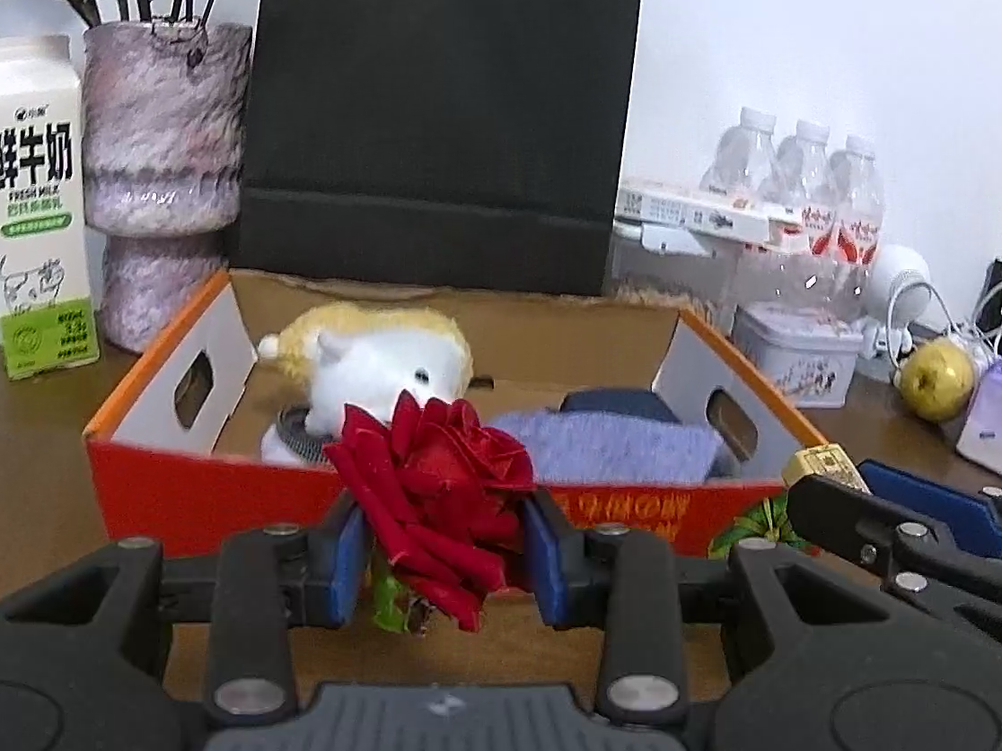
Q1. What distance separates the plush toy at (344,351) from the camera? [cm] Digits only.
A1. 27.0

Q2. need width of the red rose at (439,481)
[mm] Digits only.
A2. 45

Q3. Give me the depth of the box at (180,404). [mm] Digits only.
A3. 322

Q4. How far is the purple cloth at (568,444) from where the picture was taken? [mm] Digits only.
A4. 362

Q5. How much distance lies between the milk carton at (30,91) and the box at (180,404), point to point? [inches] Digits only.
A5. 9.3

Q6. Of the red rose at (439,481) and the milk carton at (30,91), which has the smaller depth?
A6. red rose

